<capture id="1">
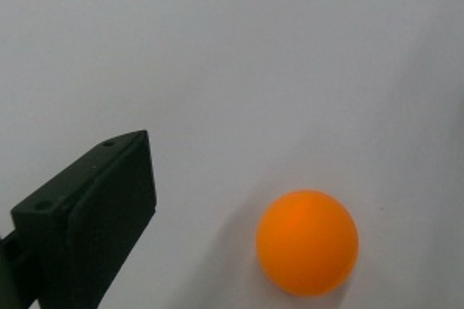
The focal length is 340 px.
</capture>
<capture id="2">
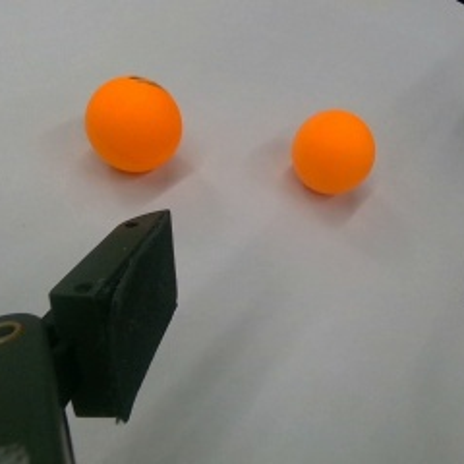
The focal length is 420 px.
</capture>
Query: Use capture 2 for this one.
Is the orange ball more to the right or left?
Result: left
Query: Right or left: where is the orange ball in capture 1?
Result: right
